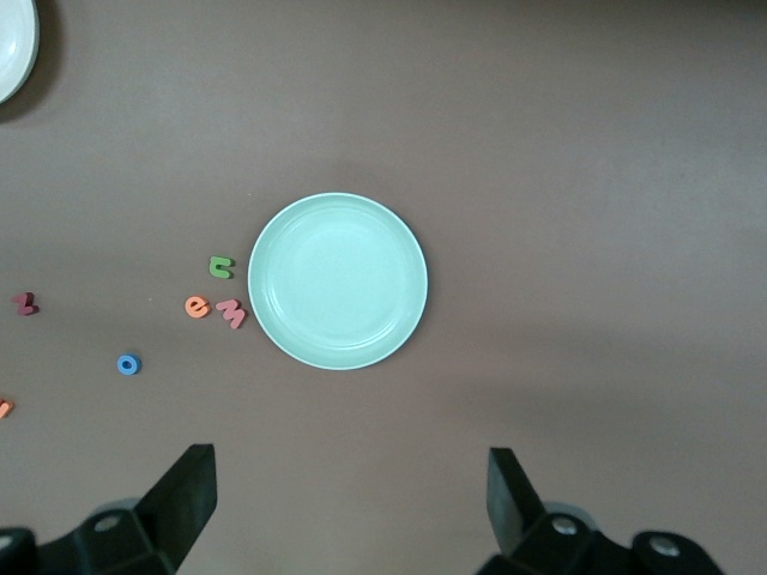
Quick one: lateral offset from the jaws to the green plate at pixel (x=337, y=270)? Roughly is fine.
left 4 cm
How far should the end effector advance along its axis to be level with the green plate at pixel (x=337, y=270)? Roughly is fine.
37 cm
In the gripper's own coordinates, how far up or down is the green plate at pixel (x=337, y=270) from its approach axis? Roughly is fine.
up 4 cm
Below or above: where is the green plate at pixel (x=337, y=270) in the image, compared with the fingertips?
above
